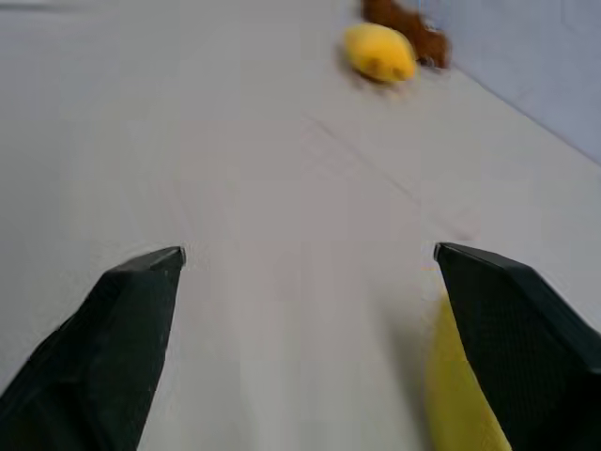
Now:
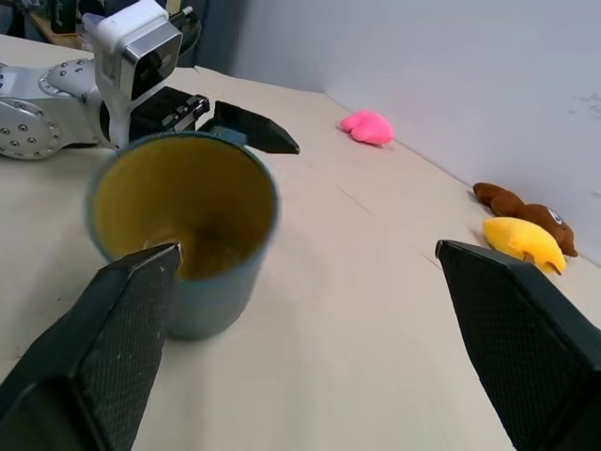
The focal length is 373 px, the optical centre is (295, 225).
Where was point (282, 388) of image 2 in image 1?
[66, 213]
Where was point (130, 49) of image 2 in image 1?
out of view
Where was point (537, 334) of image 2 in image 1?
on the gripper
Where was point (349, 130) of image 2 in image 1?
out of view
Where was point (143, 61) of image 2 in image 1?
out of view
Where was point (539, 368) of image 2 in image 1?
on the gripper
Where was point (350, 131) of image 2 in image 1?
out of view
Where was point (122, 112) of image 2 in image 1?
out of view
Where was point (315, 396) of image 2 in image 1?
[102, 218]
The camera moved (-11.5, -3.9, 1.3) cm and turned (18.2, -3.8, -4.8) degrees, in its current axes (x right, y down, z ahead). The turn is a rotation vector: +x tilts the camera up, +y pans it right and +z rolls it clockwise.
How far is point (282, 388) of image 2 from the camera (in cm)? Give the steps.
Same point in image 1: (66, 213)
Lens distortion: small
Corrected for the turn = (66, 213) rotated by (-18.2, 3.8, 4.8) degrees = (89, 314)
Parallax in x = 89 - 282 = -193 px
Pixels from centre = 89 - 295 = -206 px
Depth = (focal length * move right - pixels from centre * move ahead) / parallax = (373 * (-11.5) - (-206) * 1.3) / (-193) = (-4289.5 - (-267.8)) / (-193) = -4021.7 / (-193) = 20.8 cm
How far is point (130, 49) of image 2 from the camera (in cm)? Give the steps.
Same point in image 1: out of view, so can't triangulate
Depth by eye: about 19.8 cm
